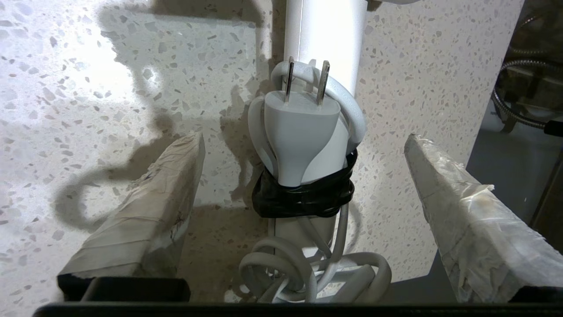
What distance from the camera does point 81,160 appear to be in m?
0.131

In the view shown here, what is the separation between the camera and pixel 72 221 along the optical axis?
0.138 m

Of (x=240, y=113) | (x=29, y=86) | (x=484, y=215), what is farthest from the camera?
(x=240, y=113)

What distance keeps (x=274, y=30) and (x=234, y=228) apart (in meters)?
0.117

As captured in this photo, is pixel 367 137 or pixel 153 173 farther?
pixel 367 137

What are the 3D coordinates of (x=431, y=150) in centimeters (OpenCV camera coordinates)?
(5.7, -0.3, 10.8)

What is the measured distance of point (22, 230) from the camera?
0.428 ft

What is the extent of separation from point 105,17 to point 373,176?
181mm

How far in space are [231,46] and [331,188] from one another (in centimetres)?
8.4

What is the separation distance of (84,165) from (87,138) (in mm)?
14

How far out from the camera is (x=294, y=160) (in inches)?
4.54

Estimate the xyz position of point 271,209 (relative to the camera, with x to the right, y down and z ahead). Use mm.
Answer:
(-5, 23, 131)

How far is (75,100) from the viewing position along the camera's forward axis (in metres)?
0.123

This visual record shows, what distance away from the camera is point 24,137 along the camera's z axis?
119mm

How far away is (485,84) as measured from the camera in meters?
0.224

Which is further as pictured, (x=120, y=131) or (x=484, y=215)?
(x=120, y=131)

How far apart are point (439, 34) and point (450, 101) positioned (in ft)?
0.179

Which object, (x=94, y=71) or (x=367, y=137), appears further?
(x=367, y=137)

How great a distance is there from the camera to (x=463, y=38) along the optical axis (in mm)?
195

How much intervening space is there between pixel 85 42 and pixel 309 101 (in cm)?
9.6

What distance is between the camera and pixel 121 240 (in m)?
0.070

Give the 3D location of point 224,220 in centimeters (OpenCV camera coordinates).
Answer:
(-3.5, 3.8, 17.3)

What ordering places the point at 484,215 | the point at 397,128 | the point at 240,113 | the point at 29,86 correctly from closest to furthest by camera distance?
the point at 484,215
the point at 29,86
the point at 240,113
the point at 397,128
